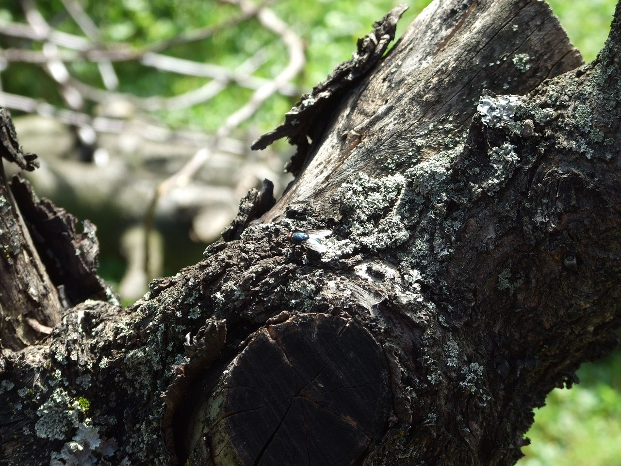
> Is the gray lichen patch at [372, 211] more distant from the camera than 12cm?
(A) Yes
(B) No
A
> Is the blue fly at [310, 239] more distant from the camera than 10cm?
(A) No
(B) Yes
B
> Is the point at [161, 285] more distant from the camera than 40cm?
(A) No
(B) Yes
A
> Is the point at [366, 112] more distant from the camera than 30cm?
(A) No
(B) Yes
A
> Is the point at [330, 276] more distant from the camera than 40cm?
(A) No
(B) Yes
A
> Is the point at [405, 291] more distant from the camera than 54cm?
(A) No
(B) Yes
A
